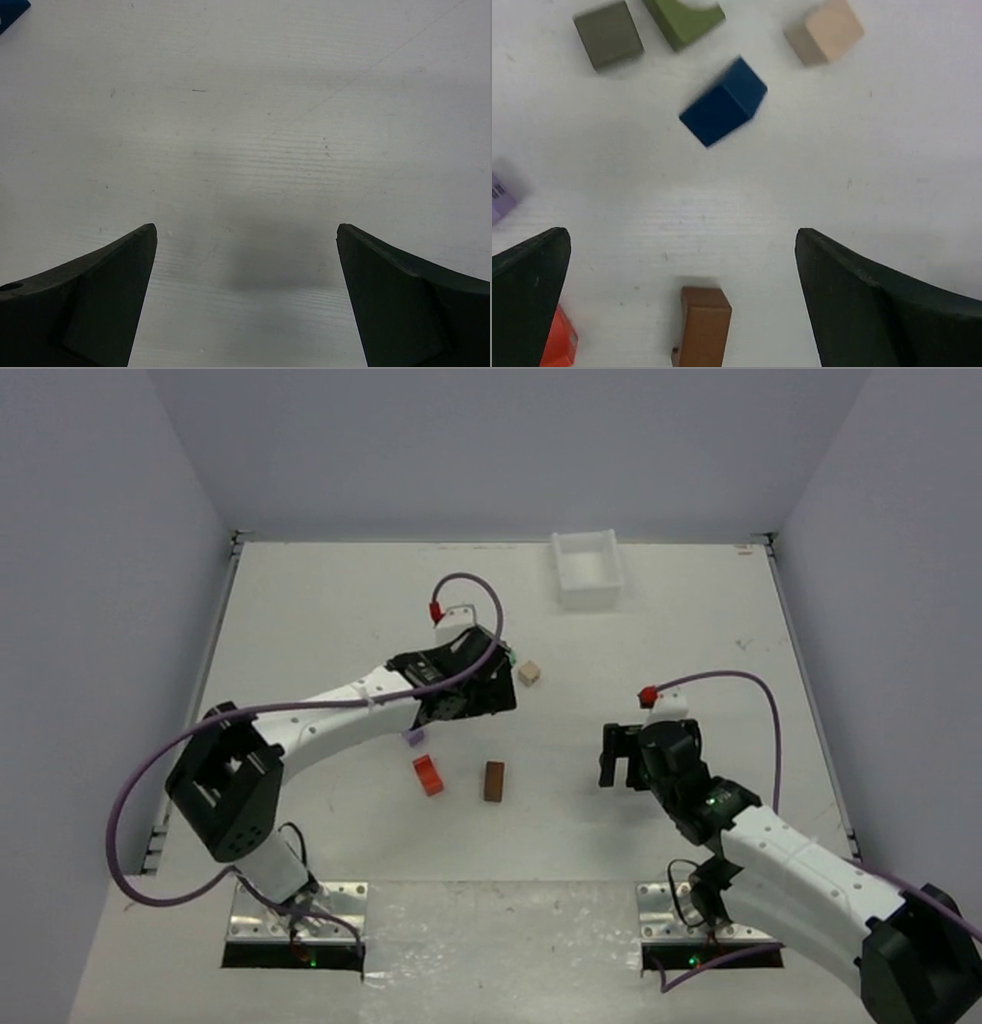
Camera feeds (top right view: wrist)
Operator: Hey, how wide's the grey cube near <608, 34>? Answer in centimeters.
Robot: The grey cube near <608, 34> has a width of 2.9 cm.
